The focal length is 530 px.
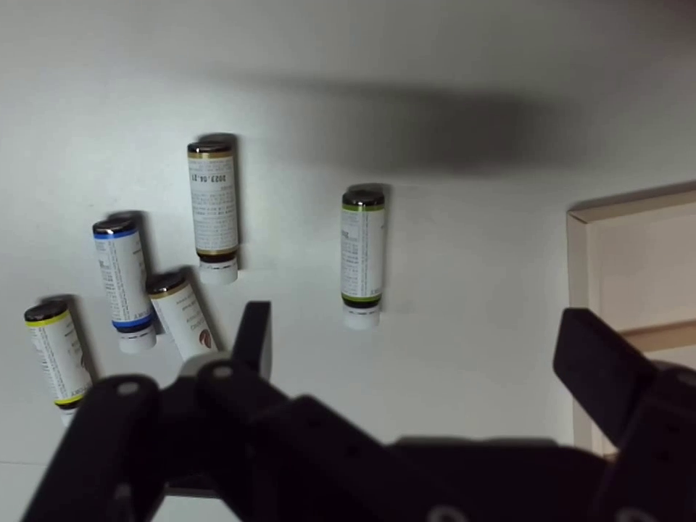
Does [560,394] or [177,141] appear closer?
[177,141]

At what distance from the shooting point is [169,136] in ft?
0.948

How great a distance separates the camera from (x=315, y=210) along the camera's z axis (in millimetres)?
308

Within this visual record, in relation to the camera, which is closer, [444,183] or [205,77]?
[205,77]

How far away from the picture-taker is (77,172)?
11.52 inches

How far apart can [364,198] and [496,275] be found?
0.099m

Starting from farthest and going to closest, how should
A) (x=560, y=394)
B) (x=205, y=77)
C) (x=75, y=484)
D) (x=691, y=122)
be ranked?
1. (x=560, y=394)
2. (x=691, y=122)
3. (x=205, y=77)
4. (x=75, y=484)

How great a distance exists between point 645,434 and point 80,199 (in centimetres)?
29.6

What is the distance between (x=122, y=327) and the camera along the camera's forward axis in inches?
11.89

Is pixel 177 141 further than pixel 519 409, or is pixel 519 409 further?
pixel 519 409

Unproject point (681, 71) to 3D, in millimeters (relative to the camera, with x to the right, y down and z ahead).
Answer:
(176, -100, 293)

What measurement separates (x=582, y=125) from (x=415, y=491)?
276mm

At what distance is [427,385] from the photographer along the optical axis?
0.350m

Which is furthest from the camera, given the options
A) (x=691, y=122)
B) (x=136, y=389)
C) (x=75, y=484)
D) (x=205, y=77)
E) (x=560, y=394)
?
(x=560, y=394)

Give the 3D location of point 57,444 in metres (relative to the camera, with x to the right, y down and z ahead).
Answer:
(-0.197, 0.124, 0.350)

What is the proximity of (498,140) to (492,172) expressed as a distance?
18 millimetres

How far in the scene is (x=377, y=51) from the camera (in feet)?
0.922

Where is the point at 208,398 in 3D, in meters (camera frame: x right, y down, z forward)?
(-0.028, 0.028, 0.106)

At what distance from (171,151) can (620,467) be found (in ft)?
0.879

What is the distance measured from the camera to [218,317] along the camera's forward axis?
32.6 centimetres

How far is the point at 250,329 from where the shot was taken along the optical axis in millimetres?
137

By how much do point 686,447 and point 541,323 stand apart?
0.257 m

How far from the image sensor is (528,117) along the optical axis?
0.297 metres
